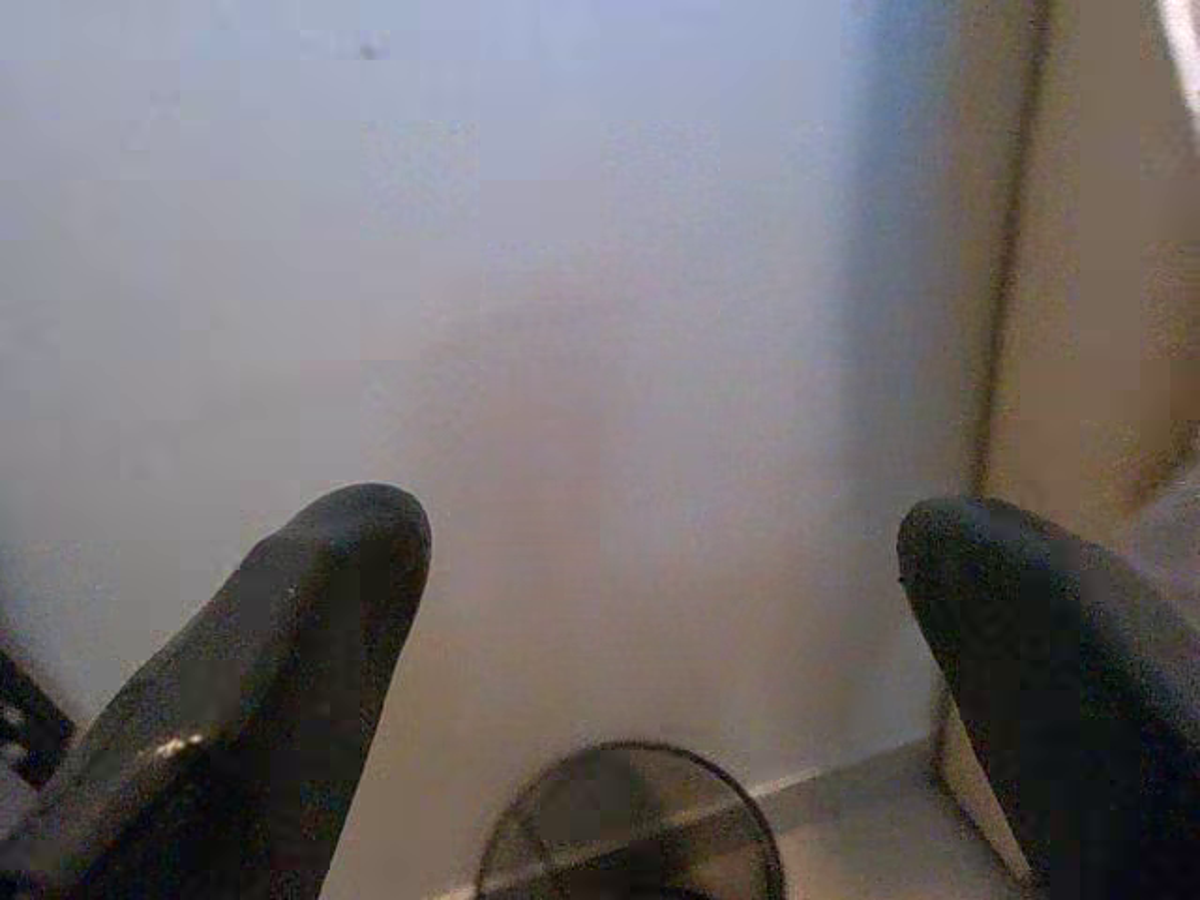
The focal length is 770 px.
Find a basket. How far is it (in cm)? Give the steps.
Position in the image: (629, 835)
Opposite edges: (497, 820), (765, 820)
Apparent span = 765 − 497 = 268 px
True span ≈ 26.6 cm
Distance = focal length × true span / apparent span = 770 × 26.6 / 268 = 76.4 cm
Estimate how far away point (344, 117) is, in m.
0.367
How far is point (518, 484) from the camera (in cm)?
50.8
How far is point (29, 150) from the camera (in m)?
0.340
